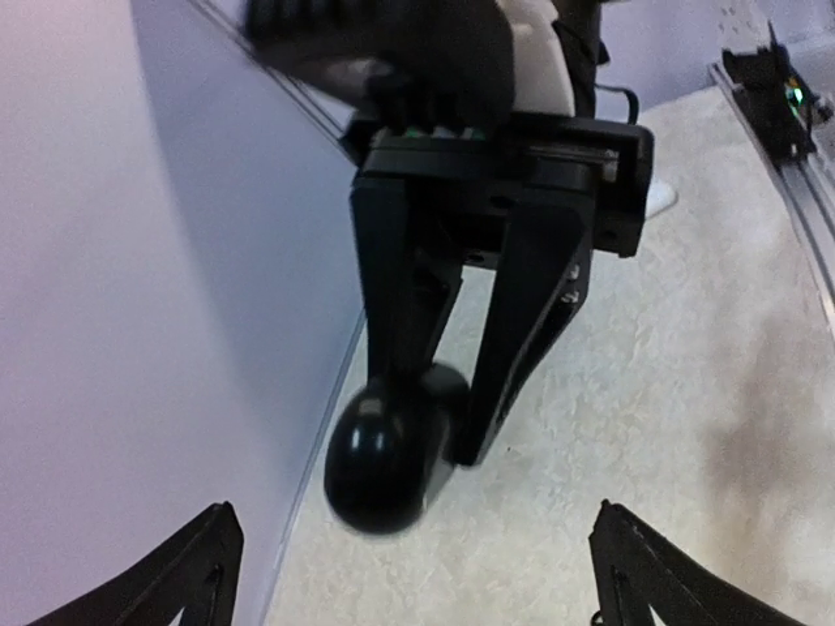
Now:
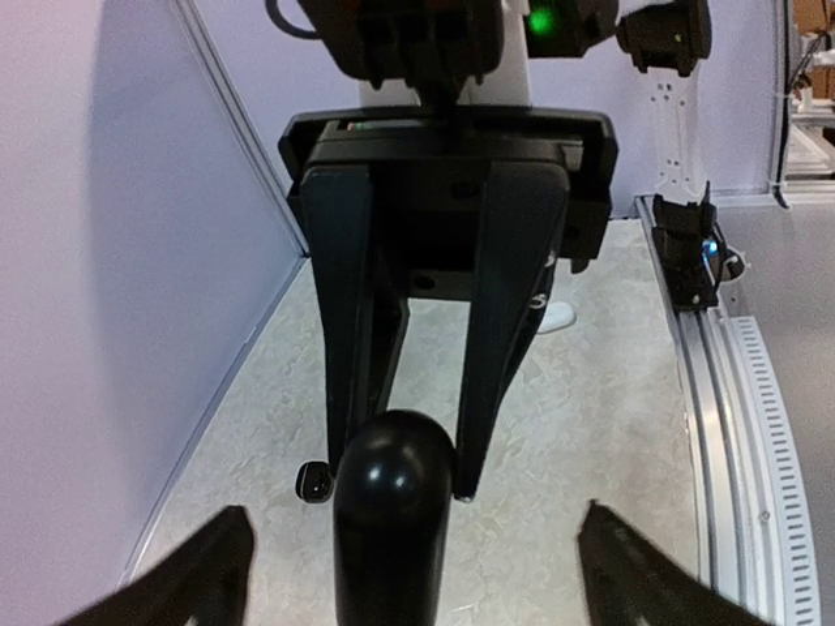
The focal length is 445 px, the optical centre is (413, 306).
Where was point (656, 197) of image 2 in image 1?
[725, 54]
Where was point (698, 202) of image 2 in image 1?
[768, 46]
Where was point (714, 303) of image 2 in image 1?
[812, 149]
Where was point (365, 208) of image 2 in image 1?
moved
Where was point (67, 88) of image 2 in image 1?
[126, 117]
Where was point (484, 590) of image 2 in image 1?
[634, 491]
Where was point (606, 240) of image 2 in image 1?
[689, 114]
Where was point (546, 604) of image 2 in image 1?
[698, 497]
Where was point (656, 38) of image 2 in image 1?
moved
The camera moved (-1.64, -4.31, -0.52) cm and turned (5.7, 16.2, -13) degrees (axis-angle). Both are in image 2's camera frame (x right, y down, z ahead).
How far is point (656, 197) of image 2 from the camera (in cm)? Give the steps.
Match in image 1: (725, 54)
Lens distortion: too large to triangulate
Depth ≈ 52.2 cm
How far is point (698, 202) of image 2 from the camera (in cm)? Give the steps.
Match in image 1: (768, 46)
Lens distortion: too large to triangulate
Depth ≈ 47.9 cm
